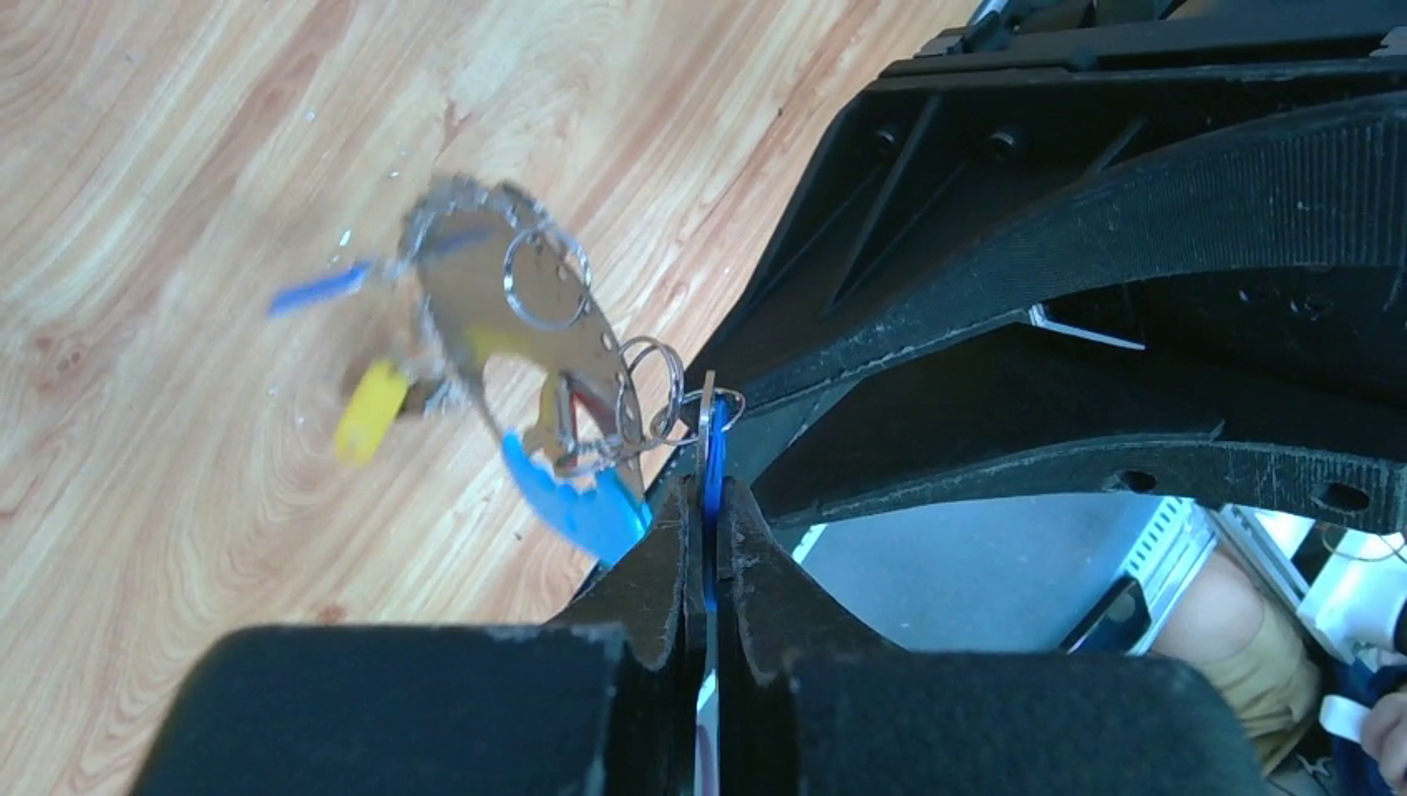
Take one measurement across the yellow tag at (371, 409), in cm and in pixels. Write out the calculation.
Actual size ≈ 5.3 cm
Edge pixels: (342, 461), (397, 365)
Size in pixels = √((397 − 342)² + (461 − 365)²) = 111 px
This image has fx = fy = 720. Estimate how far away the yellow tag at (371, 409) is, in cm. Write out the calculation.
Depth = focal length × actual size / size in pixels = 720 × 5.3 / 111 = 34.4 cm
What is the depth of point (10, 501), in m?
0.307
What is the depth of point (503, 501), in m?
0.402
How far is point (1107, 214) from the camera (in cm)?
10.2
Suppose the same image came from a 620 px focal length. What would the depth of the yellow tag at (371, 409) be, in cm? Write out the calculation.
Depth = focal length × actual size / size in pixels = 620 × 5.3 / 111 = 29.6 cm
